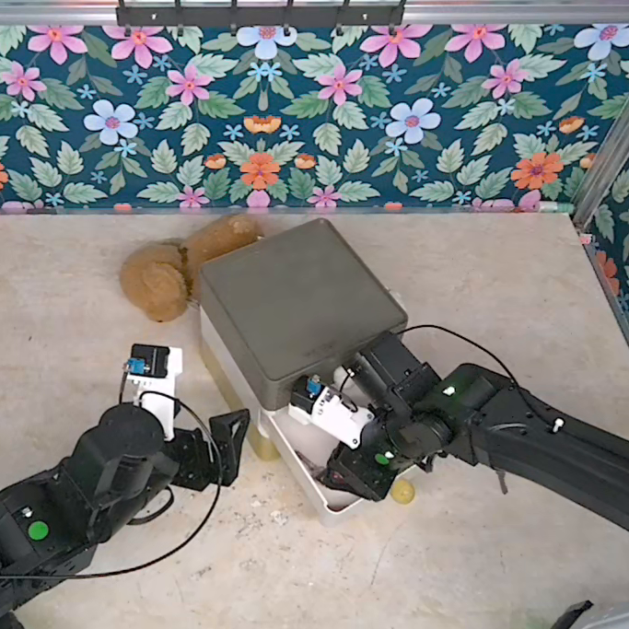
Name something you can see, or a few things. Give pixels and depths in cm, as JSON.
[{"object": "brown plush teddy bear", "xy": [163, 278], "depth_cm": 99.3}]
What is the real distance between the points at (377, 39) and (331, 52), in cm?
6.9
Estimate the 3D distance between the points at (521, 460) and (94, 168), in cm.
86.4
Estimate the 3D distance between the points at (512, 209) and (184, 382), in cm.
70.2
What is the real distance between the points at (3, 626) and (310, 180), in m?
0.843
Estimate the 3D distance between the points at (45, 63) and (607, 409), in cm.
98.5
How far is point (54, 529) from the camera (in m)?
0.545
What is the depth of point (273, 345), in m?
0.800
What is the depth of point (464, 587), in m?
0.829
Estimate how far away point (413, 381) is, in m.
0.666
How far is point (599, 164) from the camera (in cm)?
116.8
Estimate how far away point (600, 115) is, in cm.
111.6
